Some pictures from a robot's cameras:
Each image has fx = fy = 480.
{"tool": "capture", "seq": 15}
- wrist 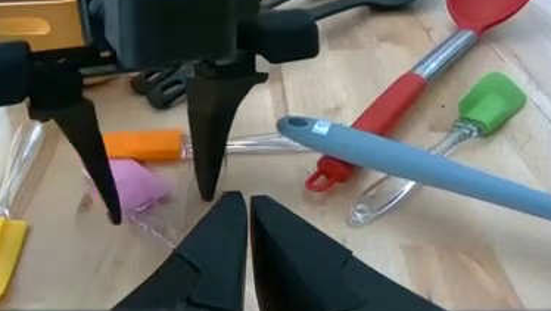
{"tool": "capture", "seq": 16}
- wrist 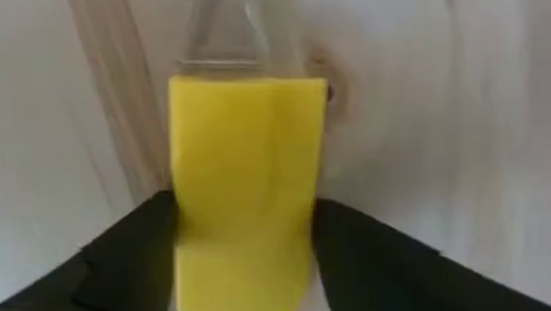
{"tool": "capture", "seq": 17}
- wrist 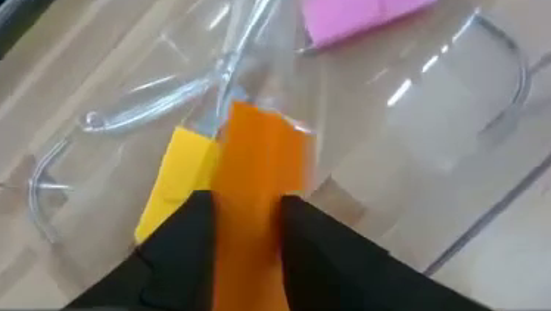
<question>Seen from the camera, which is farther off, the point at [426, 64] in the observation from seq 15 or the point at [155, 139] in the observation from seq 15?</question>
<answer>the point at [426, 64] in the observation from seq 15</answer>
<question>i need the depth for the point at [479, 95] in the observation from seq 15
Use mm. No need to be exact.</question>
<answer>339 mm</answer>
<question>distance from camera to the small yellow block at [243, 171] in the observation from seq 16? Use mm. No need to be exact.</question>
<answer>95 mm</answer>
